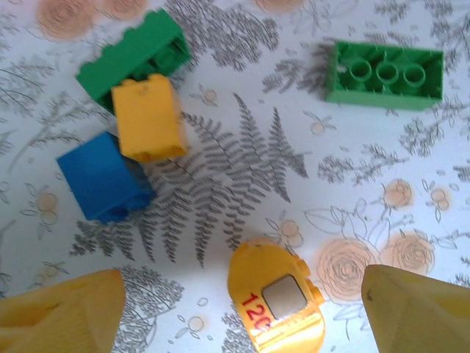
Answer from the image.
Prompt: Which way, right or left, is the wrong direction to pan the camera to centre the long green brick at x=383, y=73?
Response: left

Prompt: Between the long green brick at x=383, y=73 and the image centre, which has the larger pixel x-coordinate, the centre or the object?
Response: the object

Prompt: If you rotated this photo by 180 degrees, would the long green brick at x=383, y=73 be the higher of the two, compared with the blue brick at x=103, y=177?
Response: no

